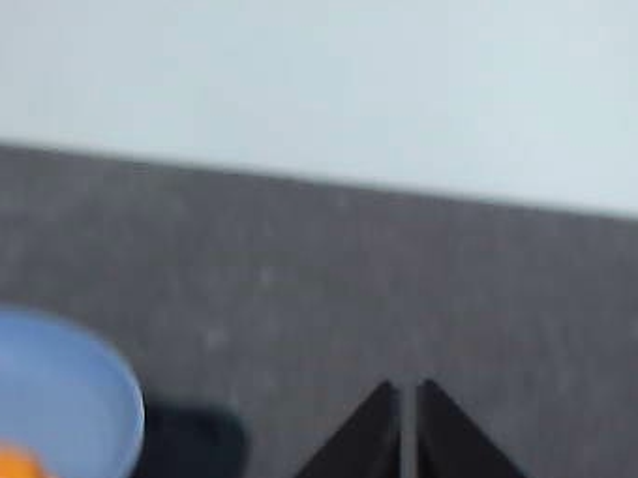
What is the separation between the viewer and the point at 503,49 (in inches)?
26.59

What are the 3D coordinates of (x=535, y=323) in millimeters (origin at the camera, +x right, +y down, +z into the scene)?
(145, 57, 557)

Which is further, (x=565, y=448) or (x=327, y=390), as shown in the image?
(x=327, y=390)

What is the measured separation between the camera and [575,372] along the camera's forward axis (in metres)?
0.507

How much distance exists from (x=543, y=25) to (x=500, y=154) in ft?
0.379

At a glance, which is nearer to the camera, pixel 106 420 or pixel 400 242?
pixel 106 420

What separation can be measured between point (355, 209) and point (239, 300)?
7.03 inches

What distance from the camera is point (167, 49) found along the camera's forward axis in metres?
0.716

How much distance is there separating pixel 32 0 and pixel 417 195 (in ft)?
1.170

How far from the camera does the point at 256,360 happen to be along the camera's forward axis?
495 millimetres

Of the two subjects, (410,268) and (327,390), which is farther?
(410,268)

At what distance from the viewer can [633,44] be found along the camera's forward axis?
2.159 feet

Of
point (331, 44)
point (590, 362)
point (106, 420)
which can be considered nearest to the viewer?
point (106, 420)

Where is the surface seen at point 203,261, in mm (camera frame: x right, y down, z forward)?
(-79, 15, 598)

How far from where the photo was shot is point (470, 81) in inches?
27.21

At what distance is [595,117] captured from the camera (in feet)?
2.259

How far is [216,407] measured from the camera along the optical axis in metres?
0.454

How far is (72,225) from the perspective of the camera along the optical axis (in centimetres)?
63.1

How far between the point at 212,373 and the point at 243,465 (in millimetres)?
78

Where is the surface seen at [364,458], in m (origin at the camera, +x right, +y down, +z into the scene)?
(0.005, 0.025, 0.096)

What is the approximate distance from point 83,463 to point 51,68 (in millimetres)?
439

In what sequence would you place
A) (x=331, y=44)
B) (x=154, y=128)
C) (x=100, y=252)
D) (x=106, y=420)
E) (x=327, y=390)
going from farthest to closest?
(x=154, y=128)
(x=331, y=44)
(x=100, y=252)
(x=327, y=390)
(x=106, y=420)

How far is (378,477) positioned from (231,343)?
0.422 metres
